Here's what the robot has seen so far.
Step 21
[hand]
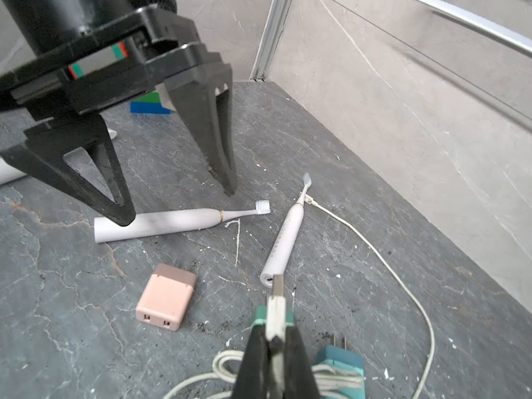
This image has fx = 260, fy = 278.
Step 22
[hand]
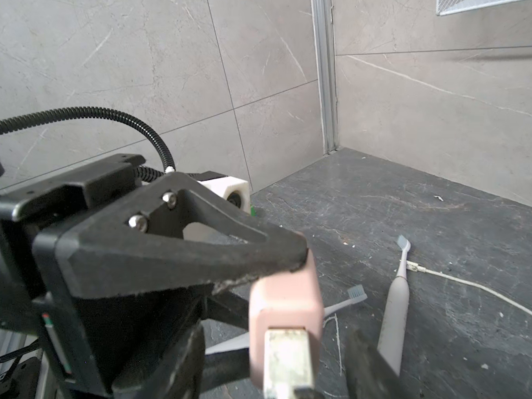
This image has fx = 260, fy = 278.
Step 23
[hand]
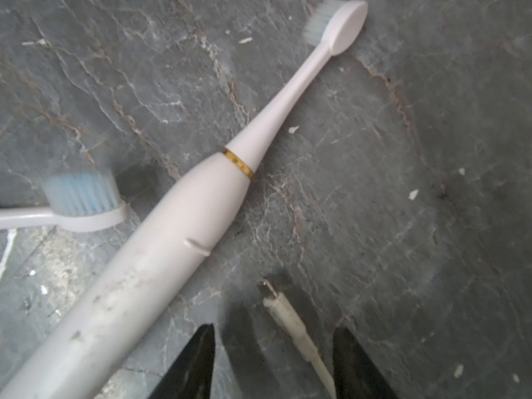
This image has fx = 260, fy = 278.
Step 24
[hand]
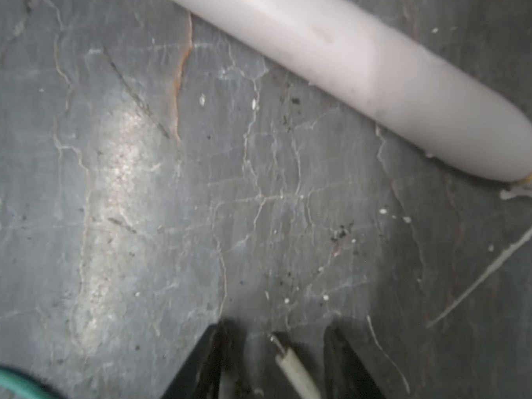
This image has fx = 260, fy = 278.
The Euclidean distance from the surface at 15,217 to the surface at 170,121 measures 61 millimeters.
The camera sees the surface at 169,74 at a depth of 93 millimeters.
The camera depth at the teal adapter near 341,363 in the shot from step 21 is 259 millimeters.
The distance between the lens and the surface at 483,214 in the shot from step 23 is 111 millimeters.
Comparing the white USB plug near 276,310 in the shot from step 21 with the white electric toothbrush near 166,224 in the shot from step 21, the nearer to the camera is the white USB plug.
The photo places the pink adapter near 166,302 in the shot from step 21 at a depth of 244 millimeters.
